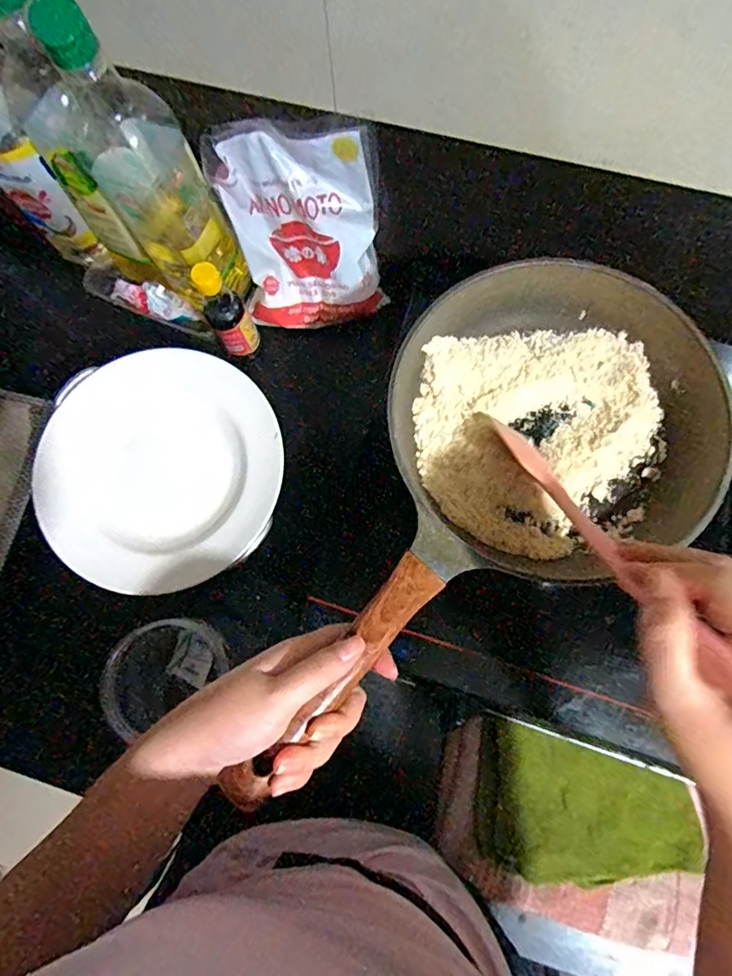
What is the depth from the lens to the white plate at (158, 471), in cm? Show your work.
Opposite edges: (31, 471), (284, 471)
Physical span parallel to the image plane ≈ 22.0 cm
Span in the image = 284 − 31 = 253 px
Focal length ≈ 540 px
Depth = focal length × physical span ÷ span in the image = 540 × 22.0 ÷ 253 = 47.0 cm
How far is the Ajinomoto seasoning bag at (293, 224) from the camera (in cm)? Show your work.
Opposite edges: (294, 121), (293, 330)
Physical span parallel to the image plane ≈ 20.0 cm
Span in the image = √((294 − 293)² + (330 − 121)²) = 209 px
Depth = focal length × physical span ÷ span in the image = 540 × 20.0 ÷ 209 = 51.7 cm
